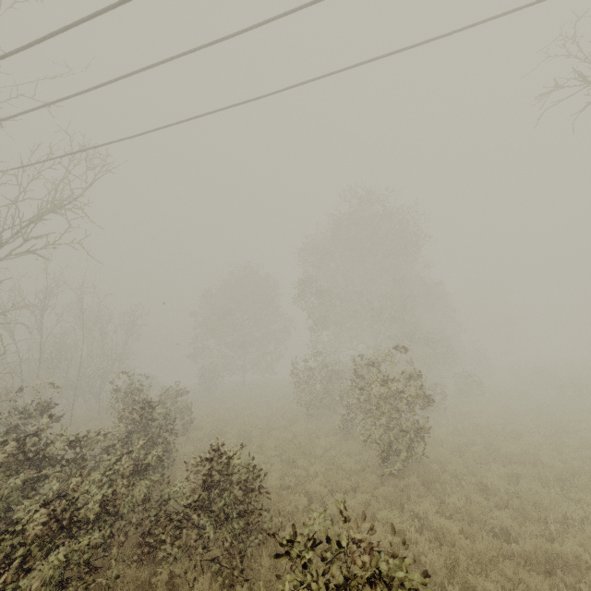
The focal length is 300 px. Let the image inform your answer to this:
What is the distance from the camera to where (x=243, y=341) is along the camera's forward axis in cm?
3250

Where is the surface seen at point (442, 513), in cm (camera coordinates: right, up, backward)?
(379, -561, -759)

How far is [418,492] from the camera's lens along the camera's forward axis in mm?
8492

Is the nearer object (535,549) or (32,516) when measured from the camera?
(32,516)

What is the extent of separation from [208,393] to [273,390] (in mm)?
7091

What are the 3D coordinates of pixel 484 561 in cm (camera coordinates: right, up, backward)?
(355, -501, -555)

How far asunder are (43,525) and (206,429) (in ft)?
40.9

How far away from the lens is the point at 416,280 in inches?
1077

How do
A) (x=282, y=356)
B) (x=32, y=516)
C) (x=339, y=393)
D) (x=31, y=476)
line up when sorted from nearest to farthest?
(x=32, y=516), (x=31, y=476), (x=339, y=393), (x=282, y=356)

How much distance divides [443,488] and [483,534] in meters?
1.63

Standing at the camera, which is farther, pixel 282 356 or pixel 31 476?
pixel 282 356

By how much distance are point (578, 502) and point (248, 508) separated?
27.7 feet

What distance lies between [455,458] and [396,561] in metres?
9.39

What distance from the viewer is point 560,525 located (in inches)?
279

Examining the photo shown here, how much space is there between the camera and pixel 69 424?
19359 mm

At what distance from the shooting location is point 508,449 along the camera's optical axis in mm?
10828

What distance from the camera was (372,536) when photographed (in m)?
6.12

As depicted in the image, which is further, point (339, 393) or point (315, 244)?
point (315, 244)

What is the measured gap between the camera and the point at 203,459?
6.25 metres

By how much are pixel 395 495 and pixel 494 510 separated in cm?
256

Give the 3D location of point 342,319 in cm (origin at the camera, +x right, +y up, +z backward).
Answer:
(396, -200, -2508)

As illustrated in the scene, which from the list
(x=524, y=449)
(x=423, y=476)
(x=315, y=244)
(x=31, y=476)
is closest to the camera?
(x=31, y=476)

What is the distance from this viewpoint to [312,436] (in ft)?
48.0
